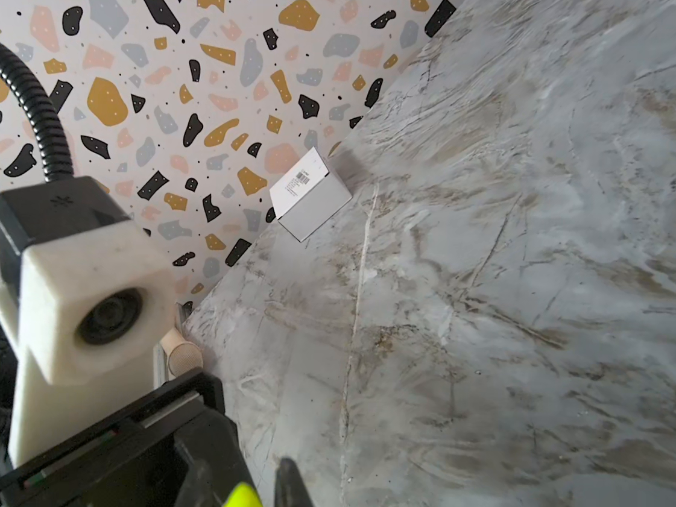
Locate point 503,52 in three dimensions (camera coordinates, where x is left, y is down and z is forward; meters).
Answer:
(-0.183, -0.219, 0.529)

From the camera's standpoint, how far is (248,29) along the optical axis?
1.975 feet

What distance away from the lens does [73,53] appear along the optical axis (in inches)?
20.11

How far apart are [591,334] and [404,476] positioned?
0.495 ft

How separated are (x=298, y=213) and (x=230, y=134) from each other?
210 mm

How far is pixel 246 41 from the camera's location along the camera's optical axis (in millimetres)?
607

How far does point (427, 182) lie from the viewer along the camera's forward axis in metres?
0.479

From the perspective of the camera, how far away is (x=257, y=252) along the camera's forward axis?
0.627 metres

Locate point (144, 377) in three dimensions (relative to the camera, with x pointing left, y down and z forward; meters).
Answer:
(0.071, 0.043, 0.137)

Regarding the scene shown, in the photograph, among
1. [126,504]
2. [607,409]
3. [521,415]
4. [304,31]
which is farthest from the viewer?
[304,31]

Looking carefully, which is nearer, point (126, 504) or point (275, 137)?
point (126, 504)

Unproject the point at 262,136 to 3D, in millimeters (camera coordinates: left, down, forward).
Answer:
(130, -184, 670)

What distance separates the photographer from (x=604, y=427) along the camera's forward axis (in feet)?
0.890

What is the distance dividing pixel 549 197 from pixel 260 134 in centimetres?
43.8

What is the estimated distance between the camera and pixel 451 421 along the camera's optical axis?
0.318 metres

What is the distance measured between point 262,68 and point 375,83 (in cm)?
19.9

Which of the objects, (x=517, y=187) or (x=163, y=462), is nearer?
(x=163, y=462)

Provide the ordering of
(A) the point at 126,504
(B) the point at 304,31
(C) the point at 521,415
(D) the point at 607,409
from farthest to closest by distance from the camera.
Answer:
(B) the point at 304,31 > (C) the point at 521,415 > (D) the point at 607,409 > (A) the point at 126,504

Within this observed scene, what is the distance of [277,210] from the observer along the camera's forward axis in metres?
0.554

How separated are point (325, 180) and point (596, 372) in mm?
333

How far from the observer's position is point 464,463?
0.975 feet

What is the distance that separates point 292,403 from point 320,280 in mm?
142

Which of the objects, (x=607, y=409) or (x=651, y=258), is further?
(x=651, y=258)
